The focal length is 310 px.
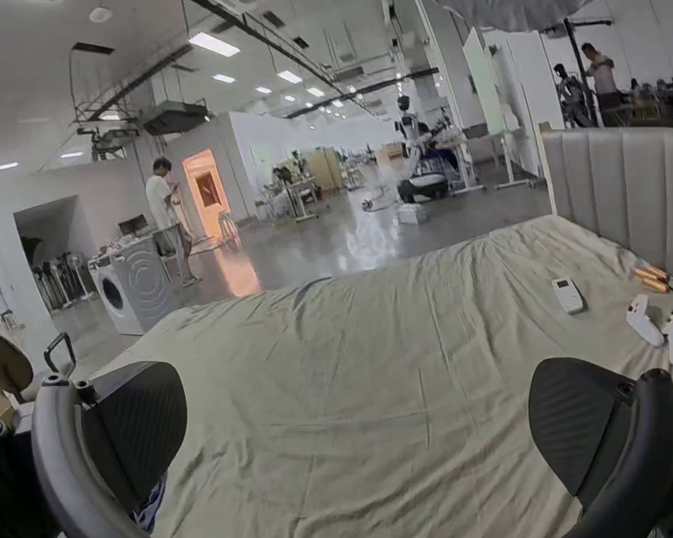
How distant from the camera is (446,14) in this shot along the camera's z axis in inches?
167.70

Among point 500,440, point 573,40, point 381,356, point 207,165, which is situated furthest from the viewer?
point 207,165

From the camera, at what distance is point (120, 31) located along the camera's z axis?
3907 mm

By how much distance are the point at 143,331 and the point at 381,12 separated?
8.232m

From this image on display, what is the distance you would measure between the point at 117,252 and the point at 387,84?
21.977 feet

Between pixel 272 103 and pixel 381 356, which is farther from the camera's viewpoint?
pixel 272 103

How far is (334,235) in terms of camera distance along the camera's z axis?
4105 mm

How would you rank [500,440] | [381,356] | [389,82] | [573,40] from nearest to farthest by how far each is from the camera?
[500,440]
[381,356]
[573,40]
[389,82]

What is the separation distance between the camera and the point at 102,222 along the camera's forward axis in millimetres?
5802

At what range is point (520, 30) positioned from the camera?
2.711 ft

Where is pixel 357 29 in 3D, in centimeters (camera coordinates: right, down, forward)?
(46.7, -609.2, 620.6)

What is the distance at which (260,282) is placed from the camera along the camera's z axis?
3242 millimetres

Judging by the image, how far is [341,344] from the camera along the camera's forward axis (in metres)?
0.820

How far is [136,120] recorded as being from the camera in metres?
5.851

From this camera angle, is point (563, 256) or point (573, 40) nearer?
point (563, 256)

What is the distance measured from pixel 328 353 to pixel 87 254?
7045 millimetres

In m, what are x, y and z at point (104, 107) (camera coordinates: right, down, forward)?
(-4.907, -3.027, 4.547)

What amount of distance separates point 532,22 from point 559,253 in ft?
3.038

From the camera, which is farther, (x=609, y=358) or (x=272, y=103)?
(x=272, y=103)

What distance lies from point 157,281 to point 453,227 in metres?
2.960

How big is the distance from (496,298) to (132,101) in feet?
28.089

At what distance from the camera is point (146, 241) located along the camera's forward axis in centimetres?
268.9

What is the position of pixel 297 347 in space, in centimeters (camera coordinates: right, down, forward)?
(-11.4, 22.8, 87.3)
